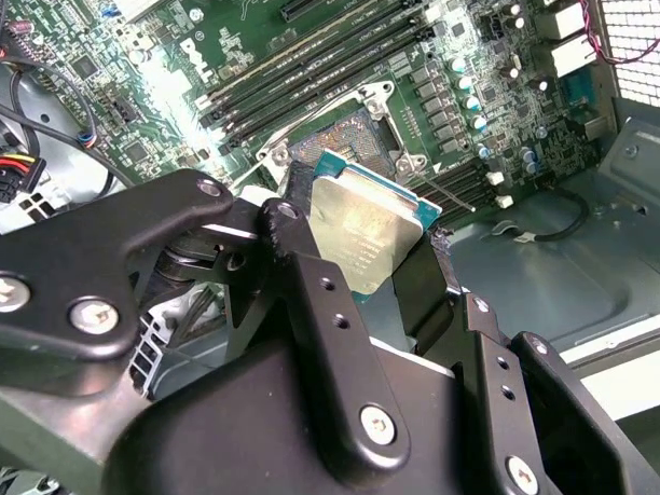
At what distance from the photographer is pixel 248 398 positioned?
0.064 m

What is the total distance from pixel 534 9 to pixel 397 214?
197mm

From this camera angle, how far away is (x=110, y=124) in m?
0.281

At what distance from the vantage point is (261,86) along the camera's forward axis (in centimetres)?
27.0

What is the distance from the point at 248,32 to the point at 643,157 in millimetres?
234

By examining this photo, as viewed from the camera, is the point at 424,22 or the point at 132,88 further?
the point at 132,88

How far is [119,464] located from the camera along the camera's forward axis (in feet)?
0.178

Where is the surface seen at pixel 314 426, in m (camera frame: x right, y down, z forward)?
(-0.002, 0.027, 0.065)

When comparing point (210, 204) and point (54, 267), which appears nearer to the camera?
point (54, 267)

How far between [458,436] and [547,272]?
0.202 m

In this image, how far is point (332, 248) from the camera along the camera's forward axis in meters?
0.149

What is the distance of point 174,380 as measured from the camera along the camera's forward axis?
13.94 inches

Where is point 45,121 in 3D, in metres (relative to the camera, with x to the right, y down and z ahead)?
(-0.194, -0.086, 0.288)

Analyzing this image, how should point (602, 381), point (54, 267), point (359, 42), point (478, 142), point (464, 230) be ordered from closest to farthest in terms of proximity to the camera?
point (54, 267), point (602, 381), point (359, 42), point (478, 142), point (464, 230)

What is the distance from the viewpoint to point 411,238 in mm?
147

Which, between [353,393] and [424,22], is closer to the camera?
[353,393]

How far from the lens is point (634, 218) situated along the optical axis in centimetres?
23.1

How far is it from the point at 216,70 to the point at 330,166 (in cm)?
17.0

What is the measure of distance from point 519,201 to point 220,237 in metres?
0.270

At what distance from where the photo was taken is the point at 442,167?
0.300 meters

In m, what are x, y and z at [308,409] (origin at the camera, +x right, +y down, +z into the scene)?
(-0.003, 0.026, 0.068)

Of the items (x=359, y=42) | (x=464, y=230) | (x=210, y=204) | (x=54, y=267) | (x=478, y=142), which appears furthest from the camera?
(x=464, y=230)
